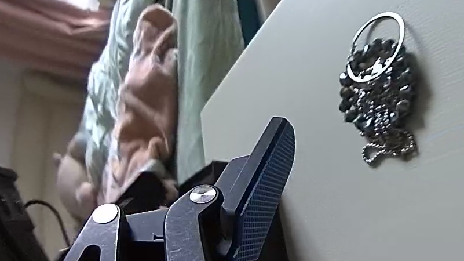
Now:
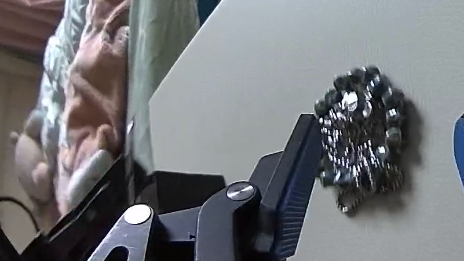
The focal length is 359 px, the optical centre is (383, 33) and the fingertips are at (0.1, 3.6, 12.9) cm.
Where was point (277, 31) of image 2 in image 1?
[319, 41]
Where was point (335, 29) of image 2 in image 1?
[368, 38]
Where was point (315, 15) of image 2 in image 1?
[351, 26]
